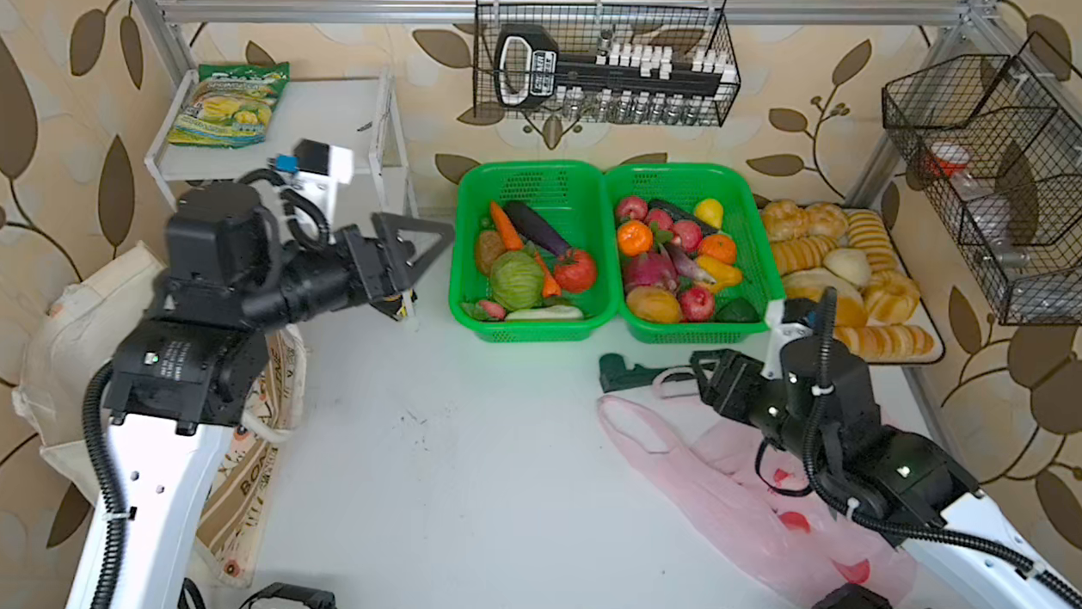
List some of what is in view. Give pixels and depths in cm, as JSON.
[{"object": "white-green cucumber", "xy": [555, 313], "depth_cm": 103.7}, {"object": "red-capped bottle", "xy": [945, 160], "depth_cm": 82.3}]
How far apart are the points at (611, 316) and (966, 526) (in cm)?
52.6
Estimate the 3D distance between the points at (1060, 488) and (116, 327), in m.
1.198
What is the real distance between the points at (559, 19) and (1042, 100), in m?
0.625
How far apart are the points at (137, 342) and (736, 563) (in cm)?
75.3
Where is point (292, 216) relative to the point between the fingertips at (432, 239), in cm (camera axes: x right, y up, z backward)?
-10.7, 1.5, 7.2
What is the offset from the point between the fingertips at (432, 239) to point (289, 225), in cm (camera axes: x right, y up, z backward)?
-10.9, 0.7, 7.3
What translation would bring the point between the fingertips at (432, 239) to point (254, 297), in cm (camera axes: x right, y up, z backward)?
-12.0, -5.1, 11.7
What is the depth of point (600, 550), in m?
0.847
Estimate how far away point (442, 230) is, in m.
0.555
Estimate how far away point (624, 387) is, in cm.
98.5
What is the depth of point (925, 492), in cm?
50.0
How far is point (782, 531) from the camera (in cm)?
81.6
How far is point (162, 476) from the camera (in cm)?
39.2
